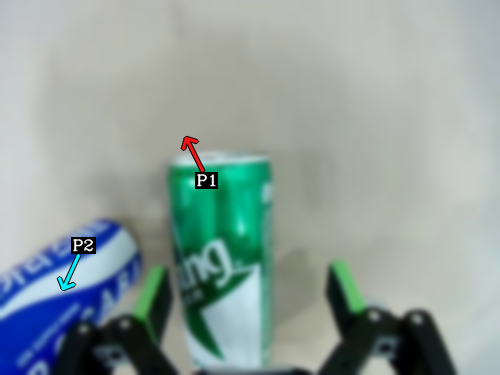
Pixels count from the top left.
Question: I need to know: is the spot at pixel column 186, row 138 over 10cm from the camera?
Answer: Yes.

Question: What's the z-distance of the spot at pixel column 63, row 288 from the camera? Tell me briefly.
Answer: From the lens, the spot at pixel column 63, row 288 is about 9.9cm away.

